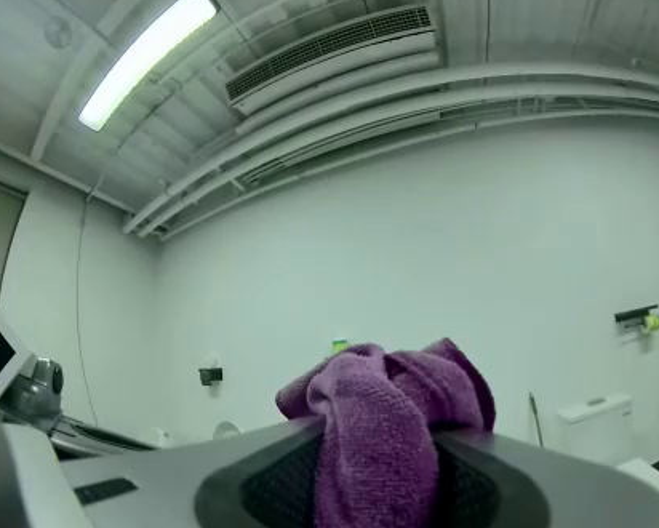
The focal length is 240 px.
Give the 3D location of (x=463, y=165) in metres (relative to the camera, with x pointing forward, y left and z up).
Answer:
(1.512, -0.906, 0.721)

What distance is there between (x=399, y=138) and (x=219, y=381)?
2.36 metres

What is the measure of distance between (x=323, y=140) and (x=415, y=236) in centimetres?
103.4

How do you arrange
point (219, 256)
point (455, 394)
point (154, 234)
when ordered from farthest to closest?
point (154, 234) > point (219, 256) > point (455, 394)

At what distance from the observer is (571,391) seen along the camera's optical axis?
2.641 feet

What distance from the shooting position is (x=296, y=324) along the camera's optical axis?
1.65 metres

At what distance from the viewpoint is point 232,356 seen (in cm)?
180.5

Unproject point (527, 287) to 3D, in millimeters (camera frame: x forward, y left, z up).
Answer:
(1104, -1116, -101)

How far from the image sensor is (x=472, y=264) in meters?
1.28

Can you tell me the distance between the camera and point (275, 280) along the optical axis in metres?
1.84

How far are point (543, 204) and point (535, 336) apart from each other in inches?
33.98

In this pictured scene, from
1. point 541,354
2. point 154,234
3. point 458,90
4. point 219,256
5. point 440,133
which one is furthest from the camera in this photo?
point 154,234

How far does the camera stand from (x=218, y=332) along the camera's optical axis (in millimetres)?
1943

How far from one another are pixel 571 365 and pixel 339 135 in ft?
7.12

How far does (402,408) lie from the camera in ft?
0.24

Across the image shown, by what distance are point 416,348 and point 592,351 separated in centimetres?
106.0

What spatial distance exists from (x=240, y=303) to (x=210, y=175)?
1158mm

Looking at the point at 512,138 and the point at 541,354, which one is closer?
the point at 541,354

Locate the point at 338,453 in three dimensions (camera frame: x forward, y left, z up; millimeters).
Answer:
(70, -1, -66)

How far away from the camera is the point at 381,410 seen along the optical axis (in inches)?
2.88

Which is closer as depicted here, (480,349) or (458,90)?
(480,349)

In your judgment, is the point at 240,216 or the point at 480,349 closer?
the point at 480,349

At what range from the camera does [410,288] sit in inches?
54.96
